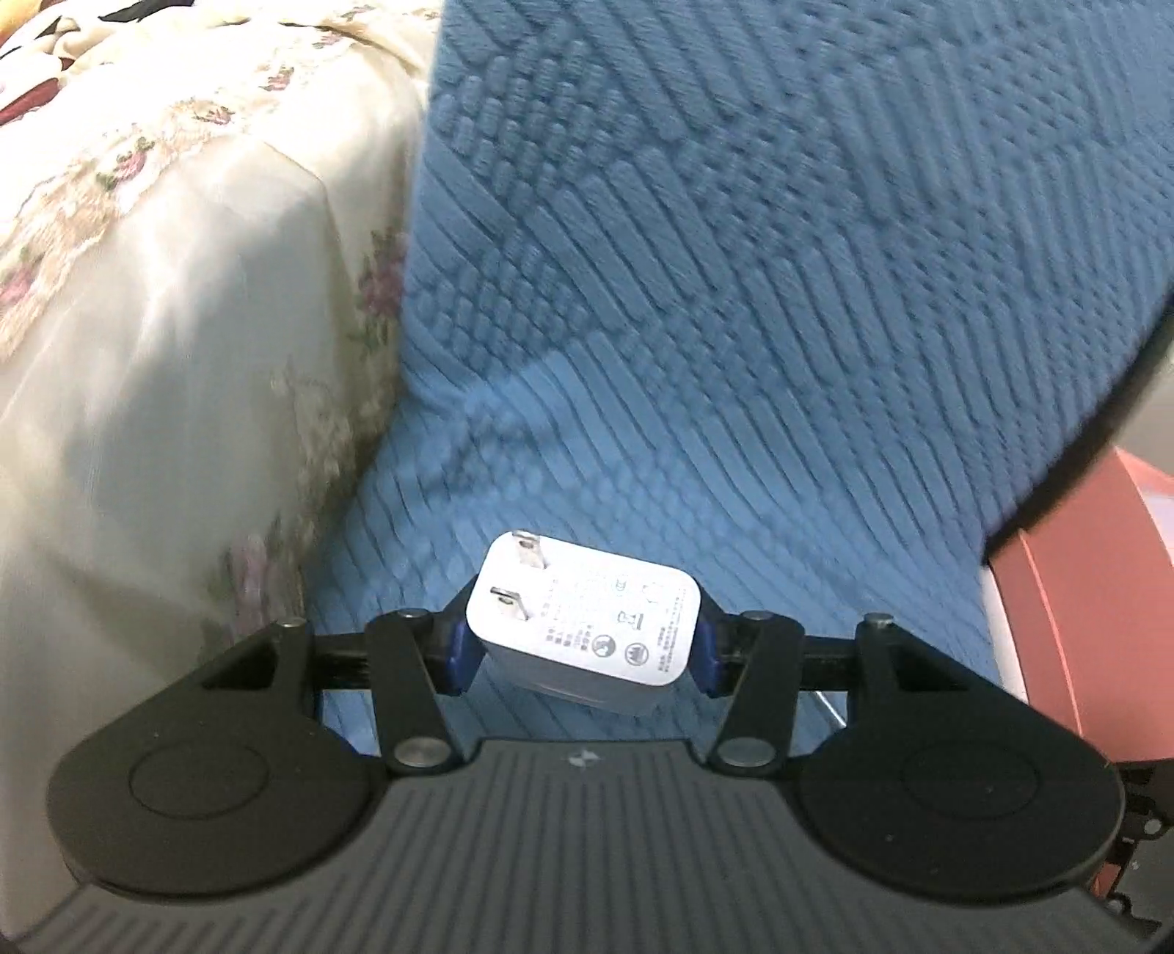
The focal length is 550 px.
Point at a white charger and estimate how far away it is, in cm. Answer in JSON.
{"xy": [580, 624], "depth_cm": 11.3}
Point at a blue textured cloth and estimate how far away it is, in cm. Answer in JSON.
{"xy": [768, 293], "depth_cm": 22.4}
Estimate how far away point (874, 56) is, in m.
0.142
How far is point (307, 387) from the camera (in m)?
0.189
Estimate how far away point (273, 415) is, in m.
0.166
